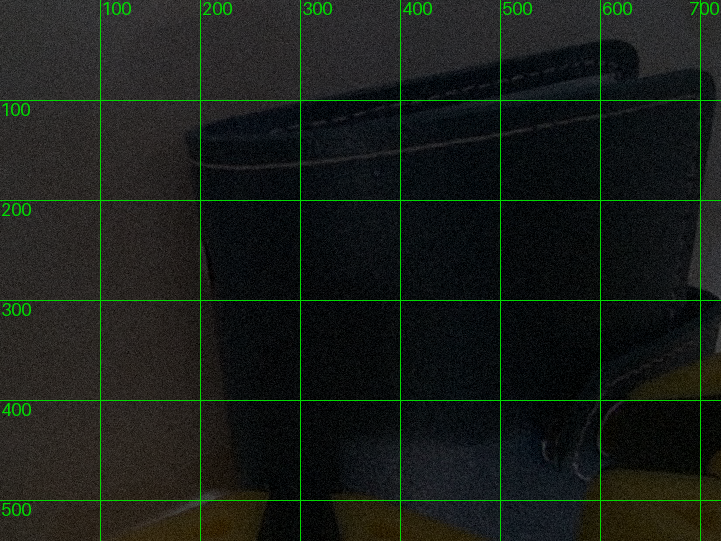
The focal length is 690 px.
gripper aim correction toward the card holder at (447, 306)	1.8cm to the right, 3.1cm up
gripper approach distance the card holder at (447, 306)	0.6cm
